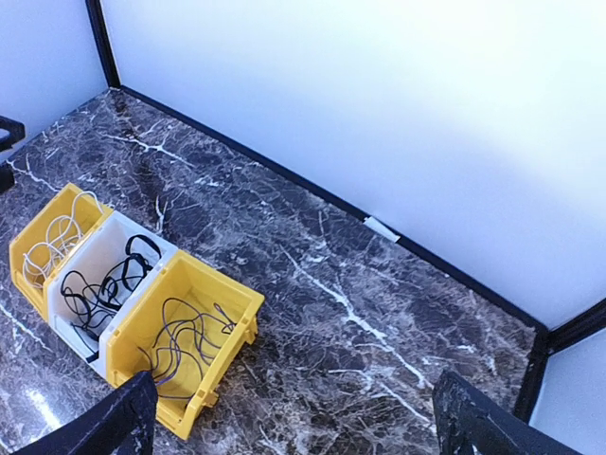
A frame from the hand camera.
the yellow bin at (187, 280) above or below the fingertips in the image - above
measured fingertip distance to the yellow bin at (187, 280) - 33.0 cm
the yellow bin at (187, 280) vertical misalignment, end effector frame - down by 14.2 cm
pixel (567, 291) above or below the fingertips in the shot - above
